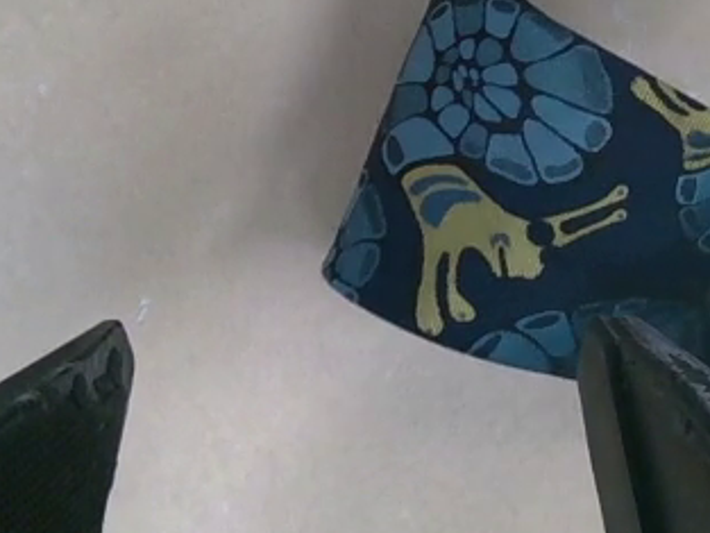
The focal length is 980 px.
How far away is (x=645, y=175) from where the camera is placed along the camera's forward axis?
19.6cm

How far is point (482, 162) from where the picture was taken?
200 millimetres

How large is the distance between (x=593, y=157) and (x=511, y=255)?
0.03 m

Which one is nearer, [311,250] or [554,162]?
[554,162]

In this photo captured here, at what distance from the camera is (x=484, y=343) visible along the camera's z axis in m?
0.21

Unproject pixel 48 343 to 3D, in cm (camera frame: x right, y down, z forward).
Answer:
(-7.5, 1.8, 24.8)

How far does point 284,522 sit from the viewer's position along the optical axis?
268mm

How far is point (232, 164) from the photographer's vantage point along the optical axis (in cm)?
24.9

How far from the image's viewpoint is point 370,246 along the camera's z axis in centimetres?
21.3

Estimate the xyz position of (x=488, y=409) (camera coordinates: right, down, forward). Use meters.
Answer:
(0.038, 0.039, 0.275)

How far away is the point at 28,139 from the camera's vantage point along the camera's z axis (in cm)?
23.8

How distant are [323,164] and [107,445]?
4.96 inches

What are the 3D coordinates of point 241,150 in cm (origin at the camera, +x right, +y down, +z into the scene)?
(-2.8, -3.0, 24.8)

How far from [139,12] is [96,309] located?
2.91 inches

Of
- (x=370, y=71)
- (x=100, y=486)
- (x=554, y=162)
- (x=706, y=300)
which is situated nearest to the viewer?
(x=100, y=486)

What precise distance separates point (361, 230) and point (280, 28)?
63 millimetres

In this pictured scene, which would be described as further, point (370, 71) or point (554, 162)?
point (370, 71)

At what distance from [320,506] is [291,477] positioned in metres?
0.01

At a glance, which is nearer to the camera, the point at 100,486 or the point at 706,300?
the point at 100,486

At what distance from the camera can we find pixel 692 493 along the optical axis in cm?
10.6

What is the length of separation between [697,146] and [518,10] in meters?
0.05

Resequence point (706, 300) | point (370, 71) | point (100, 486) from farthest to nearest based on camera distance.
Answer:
point (370, 71) → point (706, 300) → point (100, 486)

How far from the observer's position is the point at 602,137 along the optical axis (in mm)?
194
